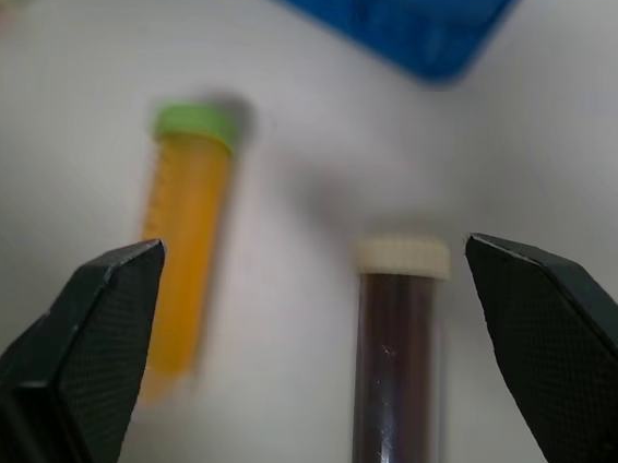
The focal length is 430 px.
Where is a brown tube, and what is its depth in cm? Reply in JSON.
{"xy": [400, 268], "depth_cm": 14.9}
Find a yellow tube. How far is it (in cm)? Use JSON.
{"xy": [195, 137], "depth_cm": 16.9}
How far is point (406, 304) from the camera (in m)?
0.15
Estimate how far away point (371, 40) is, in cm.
19.1
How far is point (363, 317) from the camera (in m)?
0.16
